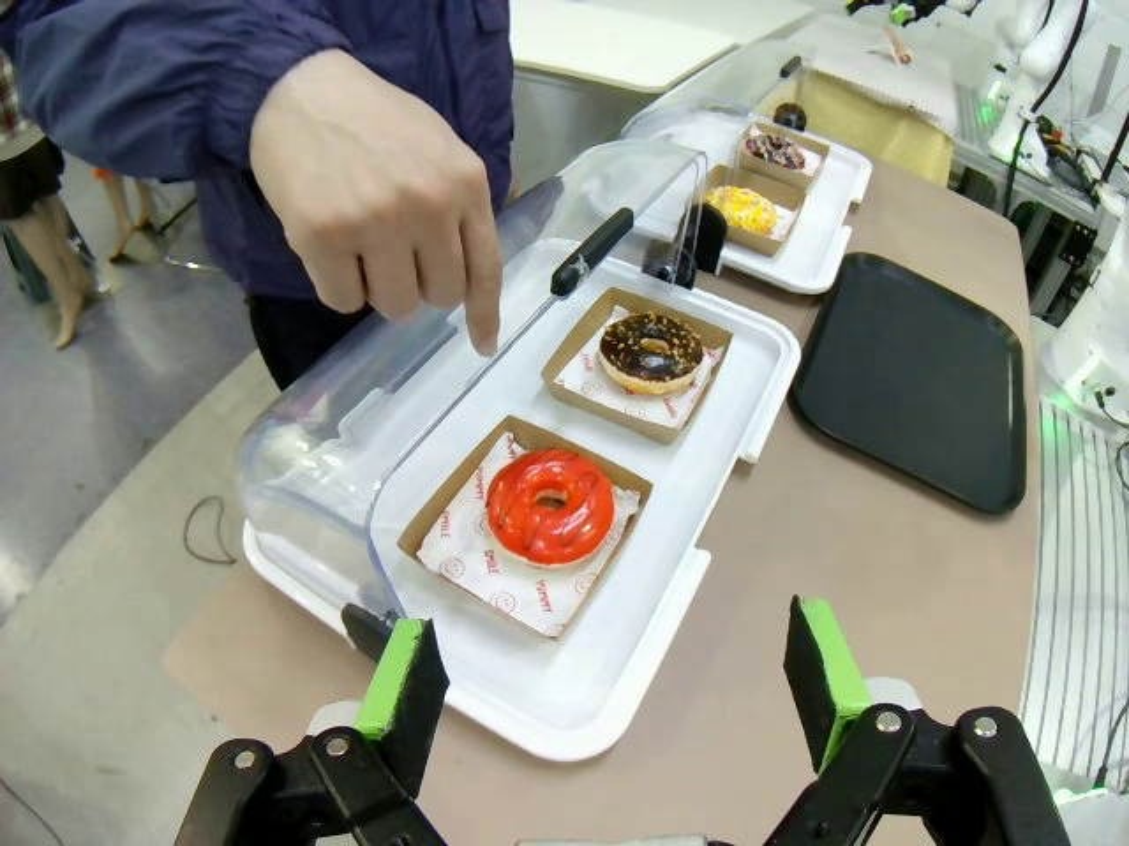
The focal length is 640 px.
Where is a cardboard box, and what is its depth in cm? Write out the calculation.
Location: (590, 325)
Endpoints: (568, 335), (708, 392)
Span in pixels = √((708 - 568)² + (392 - 335)²) = 151 px
Physical span ≈ 13.8 cm
Distance from the camera = focal length × physical span / span in pixels = 640 × 13.8 / 151 = 58.5 cm
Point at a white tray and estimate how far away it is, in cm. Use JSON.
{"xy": [561, 697], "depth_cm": 39.7}
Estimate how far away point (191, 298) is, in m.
2.000
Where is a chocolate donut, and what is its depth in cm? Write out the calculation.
Location: (653, 353)
Endpoints: (600, 353), (702, 353)
Span in pixels = 702 - 600 = 102 px
Physical span ≈ 9.3 cm
Distance from the camera = focal length × physical span / span in pixels = 640 × 9.3 / 102 = 58.4 cm
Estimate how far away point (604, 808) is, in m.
0.357
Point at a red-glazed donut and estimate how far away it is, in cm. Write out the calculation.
Location: (551, 510)
Endpoints: (487, 506), (613, 506)
Span in pixels = 613 - 487 = 126 px
Physical span ≈ 8.9 cm
Distance from the camera = focal length × physical span / span in pixels = 640 × 8.9 / 126 = 45.2 cm
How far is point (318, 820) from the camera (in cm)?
9.0
